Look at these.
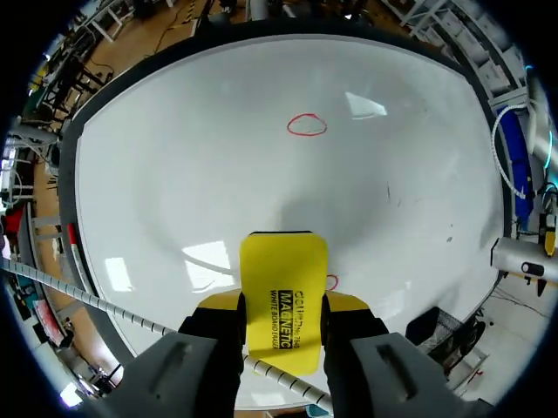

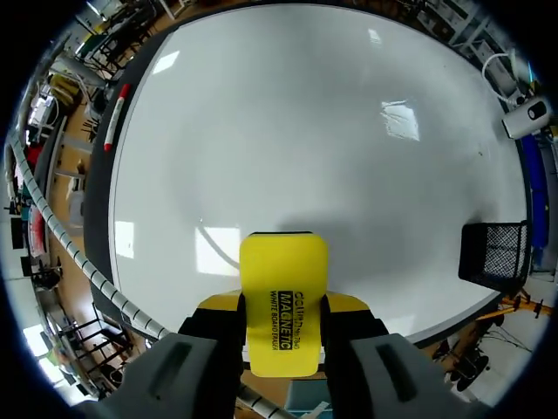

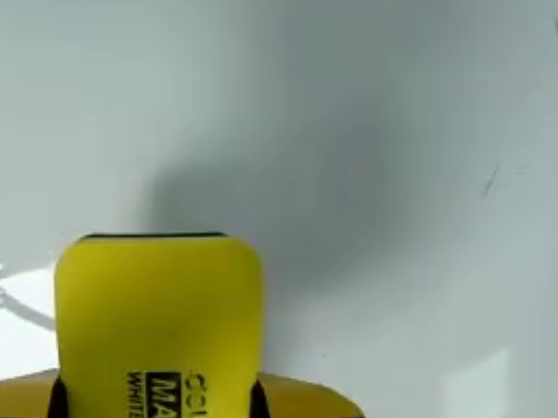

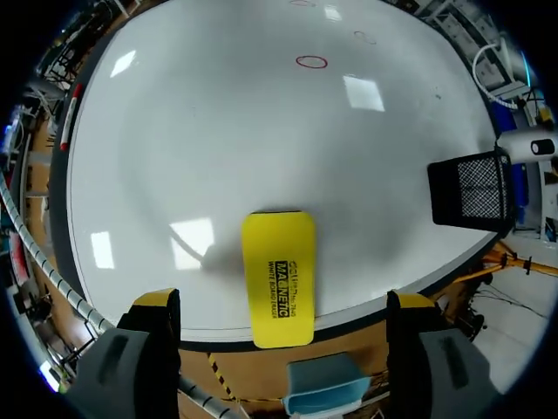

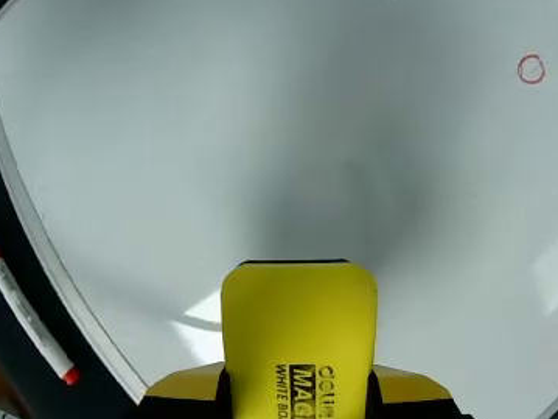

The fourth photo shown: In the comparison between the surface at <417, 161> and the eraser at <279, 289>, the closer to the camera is the eraser at <279, 289>.
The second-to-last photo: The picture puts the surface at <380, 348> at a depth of 0.174 m.
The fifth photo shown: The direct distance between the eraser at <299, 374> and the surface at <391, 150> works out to 0.131 m.
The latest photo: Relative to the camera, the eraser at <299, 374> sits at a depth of 0.085 m.
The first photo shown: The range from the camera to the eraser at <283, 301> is 0.089 m.
